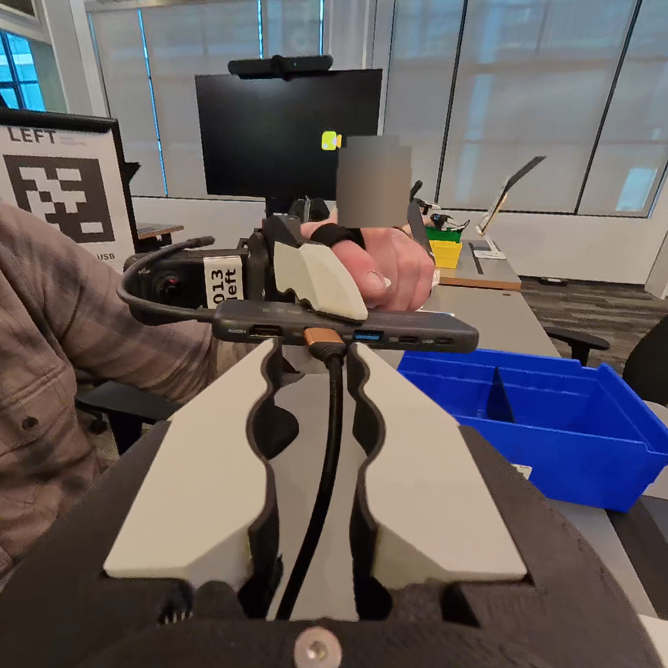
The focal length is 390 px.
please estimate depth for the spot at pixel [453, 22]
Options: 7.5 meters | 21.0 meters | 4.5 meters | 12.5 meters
4.5 meters
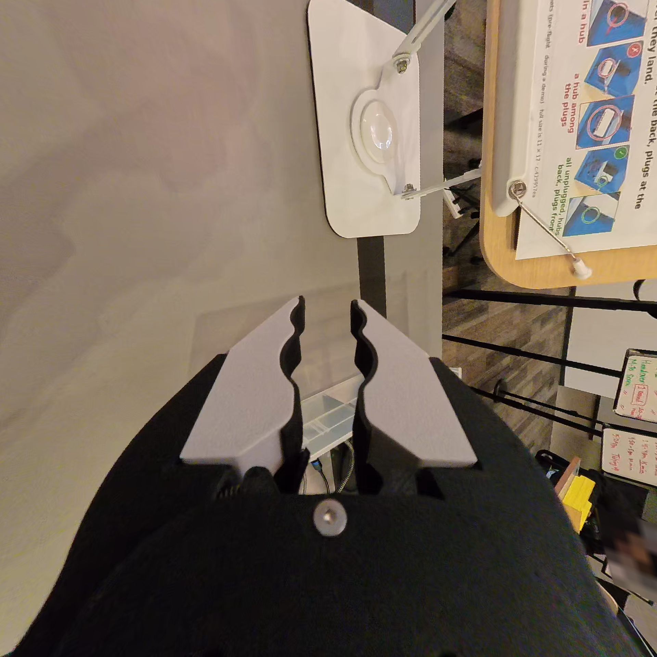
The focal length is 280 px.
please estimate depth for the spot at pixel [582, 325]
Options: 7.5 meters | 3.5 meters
3.5 meters
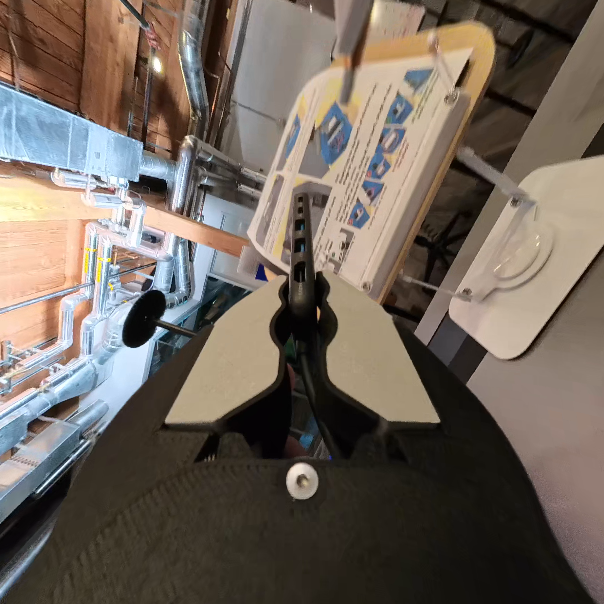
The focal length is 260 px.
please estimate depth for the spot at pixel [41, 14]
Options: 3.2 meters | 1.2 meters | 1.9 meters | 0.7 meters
1.9 meters
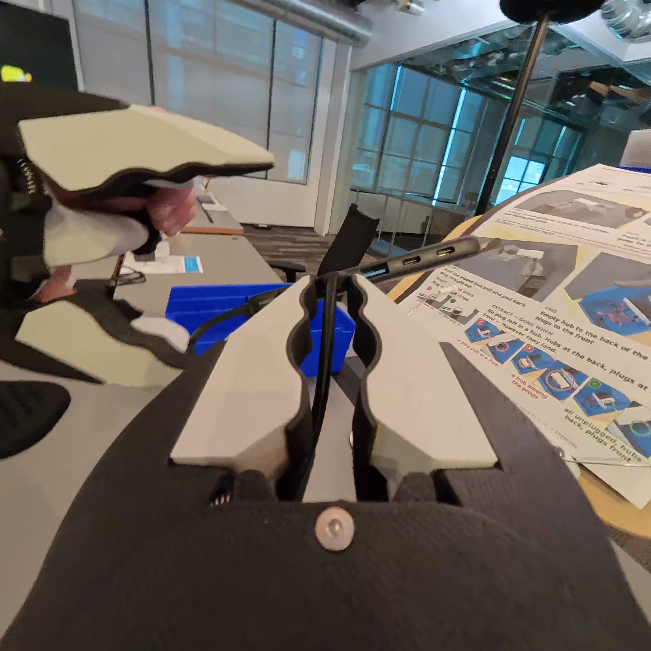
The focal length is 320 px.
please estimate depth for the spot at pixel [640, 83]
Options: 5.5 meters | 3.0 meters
3.0 meters
